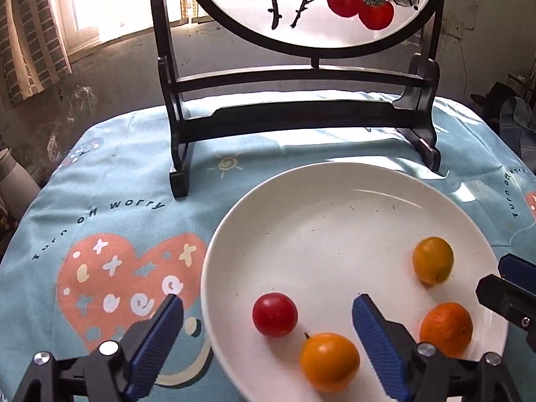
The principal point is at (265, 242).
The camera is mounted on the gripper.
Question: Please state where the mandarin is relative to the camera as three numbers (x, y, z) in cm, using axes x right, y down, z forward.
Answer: (11.8, 6.7, 13.0)

